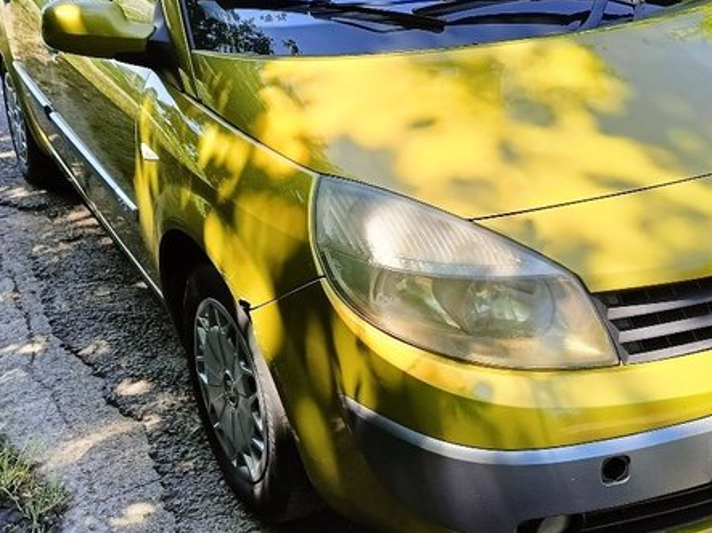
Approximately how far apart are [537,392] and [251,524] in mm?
1084

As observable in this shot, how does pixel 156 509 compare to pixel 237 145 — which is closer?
pixel 237 145

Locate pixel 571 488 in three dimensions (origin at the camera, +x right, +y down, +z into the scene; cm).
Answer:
(39, 40, 185)

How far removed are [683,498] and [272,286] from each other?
3.02 feet

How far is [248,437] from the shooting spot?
2.49 metres

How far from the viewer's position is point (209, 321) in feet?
8.38

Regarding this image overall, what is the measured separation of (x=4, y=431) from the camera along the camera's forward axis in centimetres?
304

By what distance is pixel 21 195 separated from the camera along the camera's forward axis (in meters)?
4.74

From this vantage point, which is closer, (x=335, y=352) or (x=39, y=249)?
(x=335, y=352)

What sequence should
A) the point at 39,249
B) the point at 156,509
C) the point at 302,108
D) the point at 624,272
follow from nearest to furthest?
1. the point at 624,272
2. the point at 302,108
3. the point at 156,509
4. the point at 39,249

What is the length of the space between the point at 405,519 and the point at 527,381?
400mm

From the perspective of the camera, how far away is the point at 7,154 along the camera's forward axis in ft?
17.2

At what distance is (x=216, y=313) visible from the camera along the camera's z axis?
2.49 m

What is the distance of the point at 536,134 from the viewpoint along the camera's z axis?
2050 mm

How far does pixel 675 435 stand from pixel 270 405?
86 cm

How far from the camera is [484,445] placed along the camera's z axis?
1.83 meters

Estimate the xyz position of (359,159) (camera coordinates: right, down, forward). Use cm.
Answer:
(1, -22, 202)

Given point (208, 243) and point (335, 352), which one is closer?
point (335, 352)

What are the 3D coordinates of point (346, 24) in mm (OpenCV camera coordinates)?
(-24, -583, 2393)

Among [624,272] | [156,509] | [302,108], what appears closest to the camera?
[624,272]

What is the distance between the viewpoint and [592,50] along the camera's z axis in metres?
2.33

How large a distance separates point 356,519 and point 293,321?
0.45 metres

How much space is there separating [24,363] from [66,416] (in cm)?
39
